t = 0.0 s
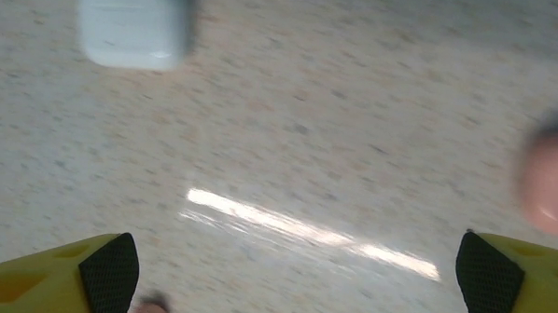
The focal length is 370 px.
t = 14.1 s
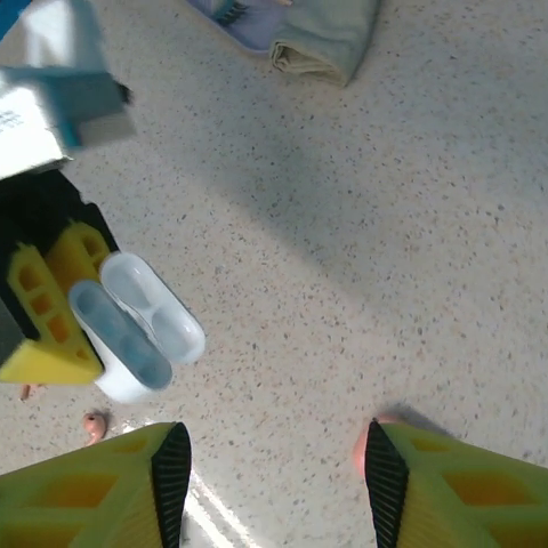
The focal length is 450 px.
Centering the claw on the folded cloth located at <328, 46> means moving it 44 mm right and 82 mm up.
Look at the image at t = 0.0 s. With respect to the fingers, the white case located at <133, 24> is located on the left.
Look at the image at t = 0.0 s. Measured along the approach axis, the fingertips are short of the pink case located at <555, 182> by 53 mm.
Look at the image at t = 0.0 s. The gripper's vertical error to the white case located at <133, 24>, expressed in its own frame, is 34 mm up.
